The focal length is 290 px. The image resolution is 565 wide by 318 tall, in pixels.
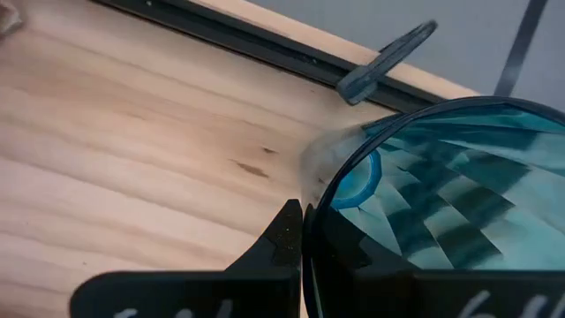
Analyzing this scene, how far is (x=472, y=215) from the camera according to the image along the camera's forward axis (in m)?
0.138

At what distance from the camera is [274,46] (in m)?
0.237

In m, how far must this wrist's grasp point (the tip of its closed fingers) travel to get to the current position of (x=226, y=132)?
0.156

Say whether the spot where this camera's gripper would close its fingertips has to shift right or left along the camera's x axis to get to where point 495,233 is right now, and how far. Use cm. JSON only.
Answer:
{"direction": "right", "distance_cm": 8.9}

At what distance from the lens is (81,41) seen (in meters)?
0.227

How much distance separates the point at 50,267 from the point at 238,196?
0.164 meters

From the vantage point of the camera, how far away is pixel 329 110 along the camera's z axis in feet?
0.851

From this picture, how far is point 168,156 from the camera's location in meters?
0.242

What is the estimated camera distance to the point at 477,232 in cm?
13.4

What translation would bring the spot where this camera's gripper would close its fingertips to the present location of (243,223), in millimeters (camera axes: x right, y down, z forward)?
(-43, 37, 145)

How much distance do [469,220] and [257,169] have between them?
0.162 m

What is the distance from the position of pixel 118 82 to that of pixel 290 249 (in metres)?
0.230

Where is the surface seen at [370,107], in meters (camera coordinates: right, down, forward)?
(0.084, -0.050, 0.264)

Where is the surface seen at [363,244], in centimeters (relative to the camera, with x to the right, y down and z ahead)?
(2.0, 2.0, 6.9)

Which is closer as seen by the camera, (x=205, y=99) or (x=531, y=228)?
(x=531, y=228)

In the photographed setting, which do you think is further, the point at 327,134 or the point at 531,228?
the point at 327,134

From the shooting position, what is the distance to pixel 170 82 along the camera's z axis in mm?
239

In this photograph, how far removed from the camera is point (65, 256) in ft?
0.771

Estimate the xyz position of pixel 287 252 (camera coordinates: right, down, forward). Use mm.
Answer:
(2, 21, 66)

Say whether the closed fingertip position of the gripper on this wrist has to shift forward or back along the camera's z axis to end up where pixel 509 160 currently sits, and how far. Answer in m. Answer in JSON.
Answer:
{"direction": "forward", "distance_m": 0.022}

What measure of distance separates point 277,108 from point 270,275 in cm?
22.6

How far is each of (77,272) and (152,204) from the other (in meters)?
0.083

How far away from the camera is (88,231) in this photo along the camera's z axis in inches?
9.31

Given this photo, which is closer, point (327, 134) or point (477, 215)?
point (477, 215)

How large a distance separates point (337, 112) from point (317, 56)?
0.174ft
